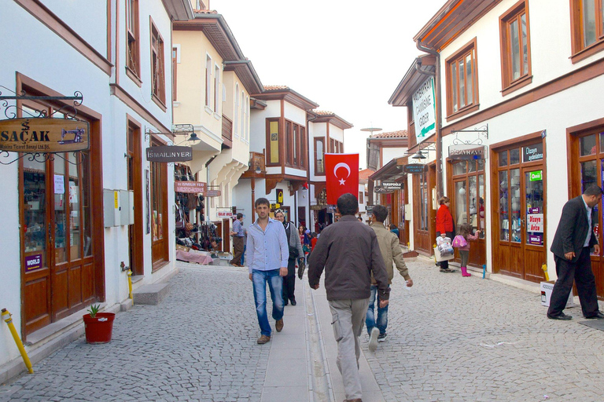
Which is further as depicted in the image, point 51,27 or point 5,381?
point 51,27

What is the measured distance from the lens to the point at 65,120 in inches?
222

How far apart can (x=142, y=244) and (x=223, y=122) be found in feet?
37.7

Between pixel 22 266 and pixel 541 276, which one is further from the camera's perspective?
pixel 541 276

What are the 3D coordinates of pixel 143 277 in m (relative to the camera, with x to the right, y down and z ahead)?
(-3.14, 1.52, 11.57)

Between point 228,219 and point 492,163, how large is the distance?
16.6m

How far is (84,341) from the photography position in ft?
23.6

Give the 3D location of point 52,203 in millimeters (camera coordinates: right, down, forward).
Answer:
(-3078, 34, 7195)

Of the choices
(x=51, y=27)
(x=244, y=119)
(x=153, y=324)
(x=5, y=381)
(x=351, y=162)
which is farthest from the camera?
(x=244, y=119)

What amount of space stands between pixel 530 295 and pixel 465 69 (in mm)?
6709

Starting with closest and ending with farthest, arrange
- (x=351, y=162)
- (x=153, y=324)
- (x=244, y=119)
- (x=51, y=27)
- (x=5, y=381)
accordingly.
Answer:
(x=5, y=381) → (x=51, y=27) → (x=153, y=324) → (x=351, y=162) → (x=244, y=119)

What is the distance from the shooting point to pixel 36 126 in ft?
17.9

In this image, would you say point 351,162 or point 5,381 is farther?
point 351,162

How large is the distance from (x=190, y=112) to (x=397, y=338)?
40.6 ft

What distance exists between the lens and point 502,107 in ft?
40.3

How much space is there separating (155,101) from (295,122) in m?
22.9

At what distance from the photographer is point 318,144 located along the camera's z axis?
42.8 m

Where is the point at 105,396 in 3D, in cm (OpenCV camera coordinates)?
(-167, 167, 498)

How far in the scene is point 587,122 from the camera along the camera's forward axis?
8.97 metres

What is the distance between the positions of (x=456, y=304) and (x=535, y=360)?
3907 millimetres

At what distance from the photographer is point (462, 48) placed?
580 inches

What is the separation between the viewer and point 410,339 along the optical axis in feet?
23.9

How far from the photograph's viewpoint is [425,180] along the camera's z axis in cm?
1967
